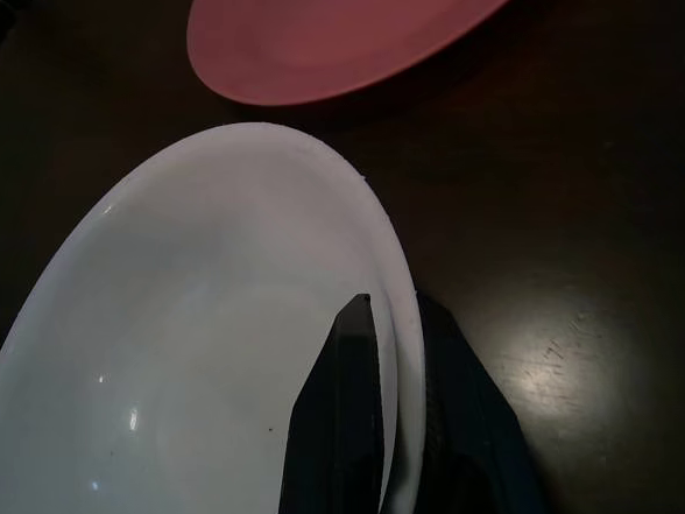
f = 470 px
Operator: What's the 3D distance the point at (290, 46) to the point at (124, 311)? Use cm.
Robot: 13.6cm.
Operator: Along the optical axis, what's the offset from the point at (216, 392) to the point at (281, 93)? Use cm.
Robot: 3.4cm.
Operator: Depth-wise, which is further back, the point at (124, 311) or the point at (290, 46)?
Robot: The point at (290, 46).
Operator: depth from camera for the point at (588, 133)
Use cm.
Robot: 12.8cm.
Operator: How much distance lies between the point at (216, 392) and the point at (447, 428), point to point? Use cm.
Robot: 9.6cm.
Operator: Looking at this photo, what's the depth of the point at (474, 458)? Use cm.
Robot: 6.5cm.
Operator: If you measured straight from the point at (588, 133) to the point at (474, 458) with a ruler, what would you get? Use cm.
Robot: 10.1cm.
